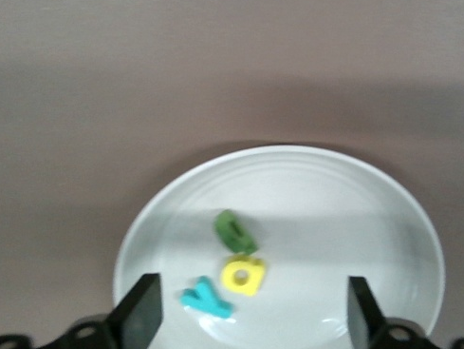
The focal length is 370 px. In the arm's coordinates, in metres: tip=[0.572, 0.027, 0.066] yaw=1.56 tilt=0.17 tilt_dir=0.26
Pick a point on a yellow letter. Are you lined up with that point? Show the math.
Yellow letter: at (243, 275)
Where the gripper would land: (257, 222)
Offset right in the image ≈ -0.011 m
Offset up in the image ≈ -0.038 m
Image right, in the arm's axes = (cos(yaw), sin(yaw)) = (cos(1.56), sin(1.56)) = (0.011, 1.000)
Image up, in the arm's axes = (-sin(yaw), cos(yaw)) = (-1.000, 0.011)
Move = offset right × image right + offset up × image up = -0.011 × (0.011, 1.000) + (-0.038) × (-1.000, 0.011) = (0.038, -0.011) m
New position = tip + move = (0.572, 0.027) + (0.038, -0.011) = (0.610, 0.016) m
Length of the move = √(0.038² + (-0.011)²) = 0.040 m
Lined up (within 0.02 m)? 0.040 ≥ 0.02, so no
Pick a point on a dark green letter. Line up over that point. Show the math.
Dark green letter: at (234, 231)
Where the gripper would land: (257, 222)
Offset right in the image ≈ -0.015 m
Offset up in the image ≈ -0.004 m
Image right, in the arm's axes = (cos(yaw), sin(yaw)) = (cos(1.56), sin(1.56)) = (0.011, 1.000)
Image up, in the arm's axes = (-sin(yaw), cos(yaw)) = (-1.000, 0.011)
Move = offset right × image right + offset up × image up = -0.015 × (0.011, 1.000) + (-0.004) × (-1.000, 0.011) = (0.004, -0.015) m
New position = tip + move = (0.572, 0.027) + (0.004, -0.015) = (0.576, 0.012) m
Length of the move = √(0.004² + (-0.015)²) = 0.016 m
Lined up to begin with (within 0.02 m)? 0.016 < 0.02, so yes
